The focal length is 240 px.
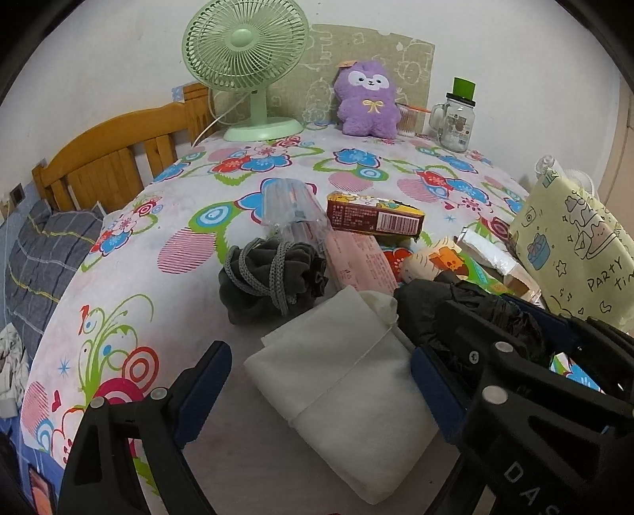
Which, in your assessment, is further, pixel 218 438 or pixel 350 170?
pixel 350 170

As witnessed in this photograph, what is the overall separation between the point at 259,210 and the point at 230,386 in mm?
167

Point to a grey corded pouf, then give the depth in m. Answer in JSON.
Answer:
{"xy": [274, 277], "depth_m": 0.119}

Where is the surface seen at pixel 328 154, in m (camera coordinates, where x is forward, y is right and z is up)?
(0.348, 0.013, 0.191)

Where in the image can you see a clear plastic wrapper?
(289, 210)

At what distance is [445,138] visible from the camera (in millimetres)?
446

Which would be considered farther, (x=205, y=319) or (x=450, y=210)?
(x=450, y=210)

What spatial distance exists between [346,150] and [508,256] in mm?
300

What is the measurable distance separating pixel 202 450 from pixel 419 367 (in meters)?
0.111

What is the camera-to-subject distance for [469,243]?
172 millimetres

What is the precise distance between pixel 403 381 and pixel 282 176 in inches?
10.50

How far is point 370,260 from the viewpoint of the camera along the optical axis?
0.167 m

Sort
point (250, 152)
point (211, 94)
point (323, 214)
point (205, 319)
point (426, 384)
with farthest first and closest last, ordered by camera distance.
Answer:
point (211, 94), point (250, 152), point (323, 214), point (205, 319), point (426, 384)

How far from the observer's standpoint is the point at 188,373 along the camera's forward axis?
0.254ft

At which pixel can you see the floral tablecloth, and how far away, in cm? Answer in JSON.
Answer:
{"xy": [178, 254], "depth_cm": 18.2}

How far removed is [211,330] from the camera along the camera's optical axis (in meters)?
0.136

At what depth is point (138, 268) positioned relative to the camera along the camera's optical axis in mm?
169

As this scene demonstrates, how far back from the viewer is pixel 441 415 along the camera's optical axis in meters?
0.069

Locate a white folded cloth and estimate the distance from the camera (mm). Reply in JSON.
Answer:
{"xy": [337, 376], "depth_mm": 96}

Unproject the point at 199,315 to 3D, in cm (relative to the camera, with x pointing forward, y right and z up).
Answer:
(14.3, -7.8, -2.5)

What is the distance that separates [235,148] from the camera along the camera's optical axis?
376 millimetres
